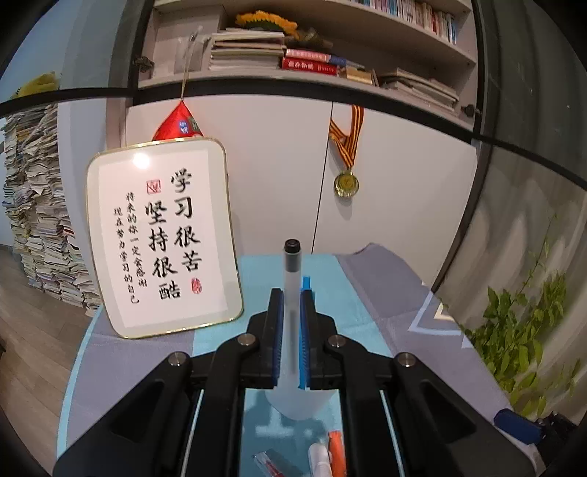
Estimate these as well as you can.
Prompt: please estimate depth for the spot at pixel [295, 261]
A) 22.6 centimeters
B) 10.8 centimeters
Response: B

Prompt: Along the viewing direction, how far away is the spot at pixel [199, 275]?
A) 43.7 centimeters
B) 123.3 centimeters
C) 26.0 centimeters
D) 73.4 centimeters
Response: C

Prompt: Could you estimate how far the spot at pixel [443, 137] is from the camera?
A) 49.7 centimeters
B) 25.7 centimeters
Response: A

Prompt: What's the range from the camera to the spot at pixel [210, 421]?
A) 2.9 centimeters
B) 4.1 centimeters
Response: B

